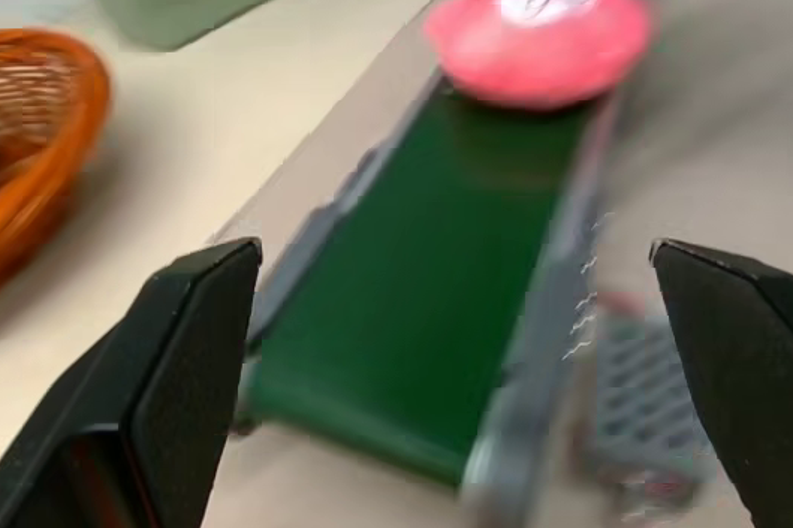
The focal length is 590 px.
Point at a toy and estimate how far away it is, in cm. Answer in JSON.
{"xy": [540, 29], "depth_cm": 25.7}
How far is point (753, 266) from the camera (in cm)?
7.9
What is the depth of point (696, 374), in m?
0.088
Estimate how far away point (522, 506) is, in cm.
15.3
